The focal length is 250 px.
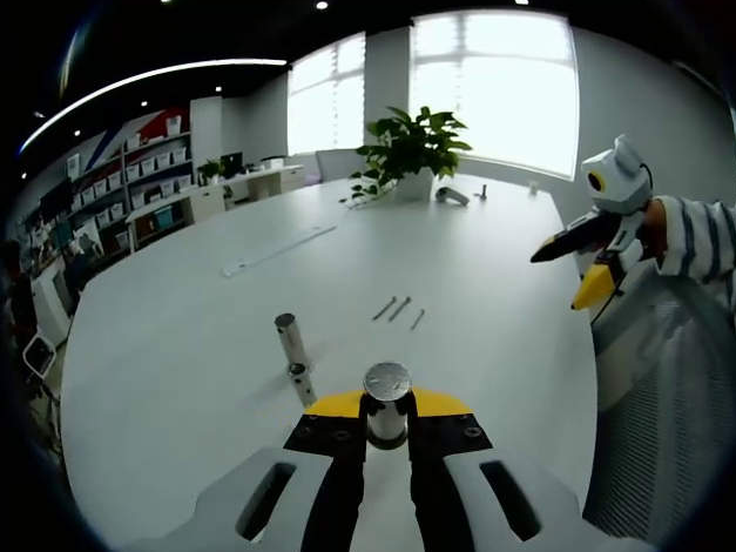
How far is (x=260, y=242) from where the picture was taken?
54.8 cm

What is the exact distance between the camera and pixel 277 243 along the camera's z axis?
530mm

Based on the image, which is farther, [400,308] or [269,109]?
[269,109]

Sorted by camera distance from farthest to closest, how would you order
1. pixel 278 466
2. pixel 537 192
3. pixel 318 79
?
pixel 318 79
pixel 537 192
pixel 278 466

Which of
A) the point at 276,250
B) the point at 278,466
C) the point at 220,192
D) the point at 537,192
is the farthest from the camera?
the point at 220,192

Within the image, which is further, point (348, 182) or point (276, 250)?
point (348, 182)

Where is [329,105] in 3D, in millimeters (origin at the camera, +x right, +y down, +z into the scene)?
(-609, -2523, 2999)

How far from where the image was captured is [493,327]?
276 mm

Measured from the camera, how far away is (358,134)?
2.923 meters

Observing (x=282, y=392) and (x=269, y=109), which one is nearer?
(x=282, y=392)

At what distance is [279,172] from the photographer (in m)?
2.909

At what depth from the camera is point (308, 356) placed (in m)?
0.250

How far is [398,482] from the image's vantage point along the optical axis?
0.436ft

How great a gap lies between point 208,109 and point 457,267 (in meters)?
6.113

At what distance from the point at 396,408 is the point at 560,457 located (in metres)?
0.182

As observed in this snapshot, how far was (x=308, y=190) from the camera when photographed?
3.665ft

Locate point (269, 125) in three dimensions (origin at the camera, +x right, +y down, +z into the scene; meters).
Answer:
(-1.991, -2.981, 3.963)

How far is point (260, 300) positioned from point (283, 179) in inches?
121.74

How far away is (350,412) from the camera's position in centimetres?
8.4

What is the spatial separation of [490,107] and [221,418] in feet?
8.938

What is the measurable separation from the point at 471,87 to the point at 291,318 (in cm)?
271.1

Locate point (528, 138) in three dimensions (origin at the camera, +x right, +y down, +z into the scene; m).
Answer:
(1.472, -1.308, 1.680)

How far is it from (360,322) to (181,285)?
0.369m
